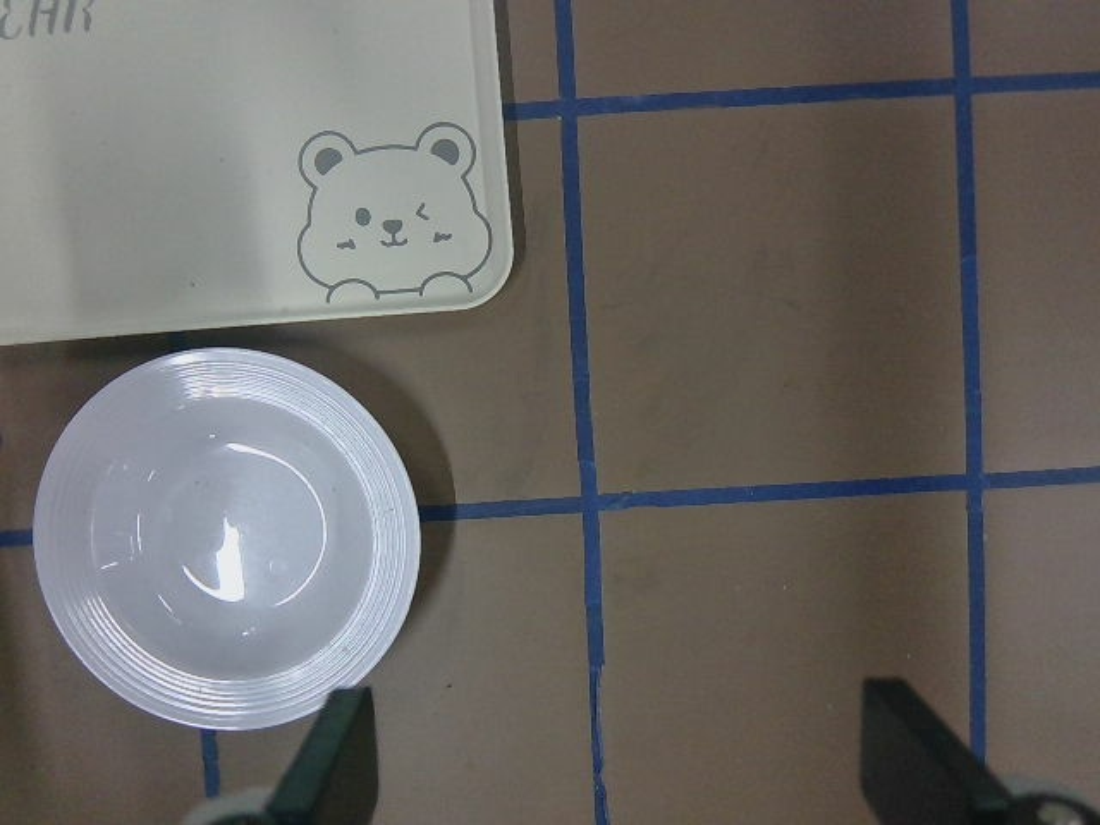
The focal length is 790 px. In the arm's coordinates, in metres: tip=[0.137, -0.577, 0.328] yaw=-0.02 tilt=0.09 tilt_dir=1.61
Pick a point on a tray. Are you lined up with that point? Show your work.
Tray: at (224, 162)
Spot straight below the gripper: (578, 504)
Error right in the picture ~ -0.208 m
Error up in the picture ~ 0.208 m
Picture right, in the arm's axes = (cos(yaw), sin(yaw)) = (cos(-0.02), sin(-0.02)) = (1.000, -0.020)
Picture up, in the arm's axes = (-sin(yaw), cos(yaw)) = (0.020, 1.000)
Move = error right * picture right + error up * picture up = -0.208 * (1.000, -0.020) + 0.208 * (0.020, 1.000) = (-0.204, 0.212) m
Goal = tip + move = (0.137, -0.577) + (-0.204, 0.212) = (-0.067, -0.365) m
Distance to move = sqrt((-0.204)**2 + 0.212**2) = 0.294 m
Lined up (within 0.02 m)? 0.294 >= 0.02, so no
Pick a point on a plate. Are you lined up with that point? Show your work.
Plate: at (227, 525)
Spot straight below the gripper: (578, 504)
Error right in the picture ~ -0.214 m
Error up in the picture ~ -0.008 m
Picture right, in the arm's axes = (cos(yaw), sin(yaw)) = (cos(-0.02), sin(-0.02)) = (1.000, -0.020)
Picture up, in the arm's axes = (-sin(yaw), cos(yaw)) = (0.020, 1.000)
Move = error right * picture right + error up * picture up = -0.214 * (1.000, -0.020) + (-0.008) * (0.020, 1.000) = (-0.214, -0.004) m
Goal = tip + move = (0.137, -0.577) + (-0.214, -0.004) = (-0.077, -0.581) m
Distance to move = sqrt((-0.214)**2 + (-0.004)**2) = 0.214 m
Lined up (within 0.02 m)? 0.214 >= 0.02, so no
